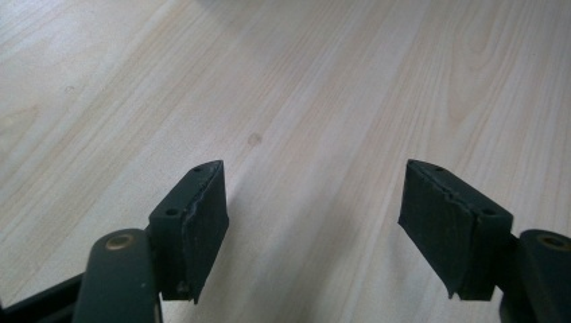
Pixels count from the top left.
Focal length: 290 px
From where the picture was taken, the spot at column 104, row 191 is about 0.116 m away.
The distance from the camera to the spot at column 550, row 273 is 0.053 m.
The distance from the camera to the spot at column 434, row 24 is 0.172 m.
